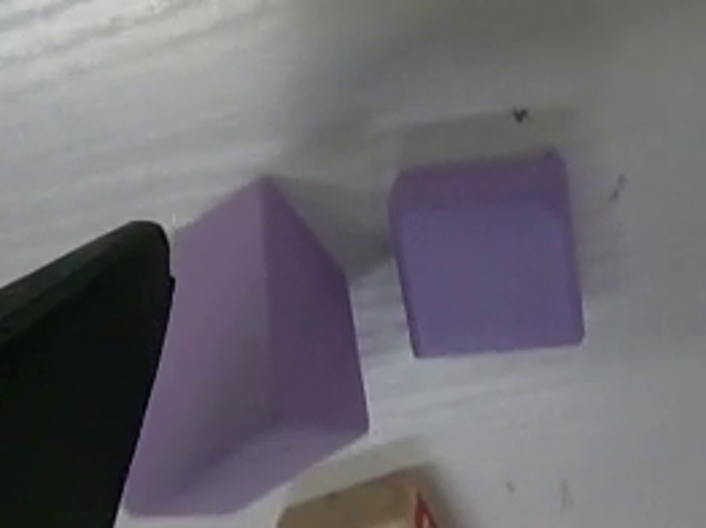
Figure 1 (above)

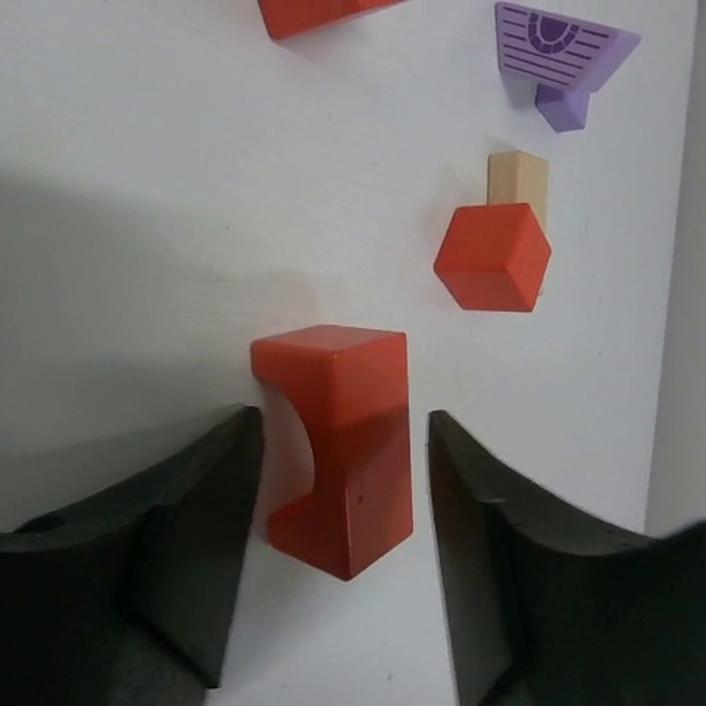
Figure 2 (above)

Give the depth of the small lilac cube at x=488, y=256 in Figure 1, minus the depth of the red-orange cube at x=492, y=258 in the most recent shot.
-2.9 cm.
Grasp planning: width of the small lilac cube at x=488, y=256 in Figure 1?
~3.0 cm.
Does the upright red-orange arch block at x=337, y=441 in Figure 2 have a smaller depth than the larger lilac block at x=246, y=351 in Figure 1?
Yes.
